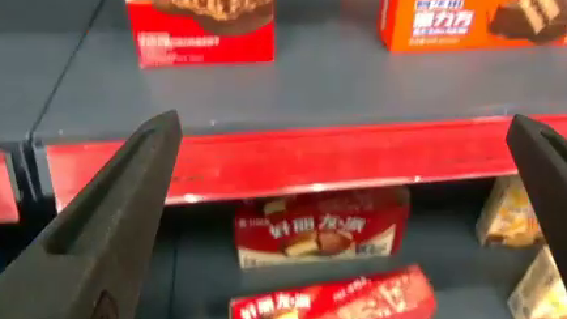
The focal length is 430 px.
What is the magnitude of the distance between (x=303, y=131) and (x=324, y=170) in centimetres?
2.9

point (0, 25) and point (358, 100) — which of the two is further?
point (0, 25)

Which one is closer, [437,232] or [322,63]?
[322,63]

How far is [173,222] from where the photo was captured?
2.389ft

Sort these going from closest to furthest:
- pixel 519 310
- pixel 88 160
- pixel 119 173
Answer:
pixel 119 173 → pixel 88 160 → pixel 519 310

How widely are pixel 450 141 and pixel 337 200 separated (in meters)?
0.343

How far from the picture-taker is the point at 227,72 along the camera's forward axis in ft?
1.001

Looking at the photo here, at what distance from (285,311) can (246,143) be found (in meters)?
0.300

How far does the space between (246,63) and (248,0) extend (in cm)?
4.7

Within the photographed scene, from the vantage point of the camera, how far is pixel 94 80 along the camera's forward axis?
0.301 meters

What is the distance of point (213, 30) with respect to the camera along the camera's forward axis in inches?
11.63

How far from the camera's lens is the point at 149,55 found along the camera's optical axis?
30.6 centimetres

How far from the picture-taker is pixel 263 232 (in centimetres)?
62.2

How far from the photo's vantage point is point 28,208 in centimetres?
26.9

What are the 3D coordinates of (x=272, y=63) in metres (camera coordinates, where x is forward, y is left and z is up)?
(0.315, 0.008, 0.071)

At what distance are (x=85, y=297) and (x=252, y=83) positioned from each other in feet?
0.769

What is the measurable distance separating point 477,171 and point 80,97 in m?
0.267

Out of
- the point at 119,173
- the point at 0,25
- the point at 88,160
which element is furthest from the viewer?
the point at 0,25

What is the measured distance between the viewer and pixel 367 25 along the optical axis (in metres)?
0.364

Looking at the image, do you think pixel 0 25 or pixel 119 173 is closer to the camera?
pixel 119 173

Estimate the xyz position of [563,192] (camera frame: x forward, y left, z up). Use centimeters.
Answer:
(9.2, -6.4, -0.8)

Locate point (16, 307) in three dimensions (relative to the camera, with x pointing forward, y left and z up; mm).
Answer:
(68, 40, -22)

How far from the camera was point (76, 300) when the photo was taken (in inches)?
2.77
